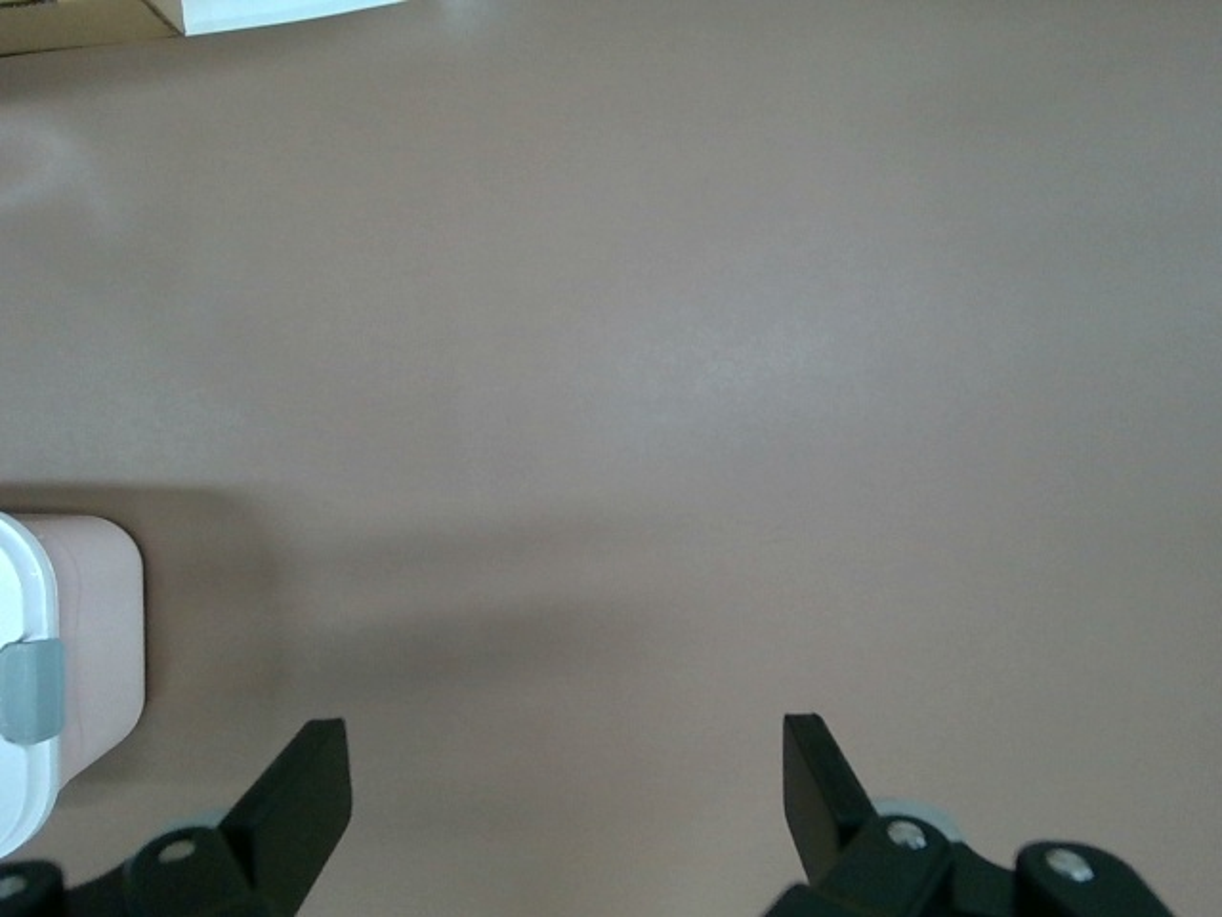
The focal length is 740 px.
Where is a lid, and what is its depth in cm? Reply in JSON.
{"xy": [31, 654], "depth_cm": 47.0}
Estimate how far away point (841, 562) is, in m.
0.601
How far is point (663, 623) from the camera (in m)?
0.608
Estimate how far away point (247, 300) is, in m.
0.606
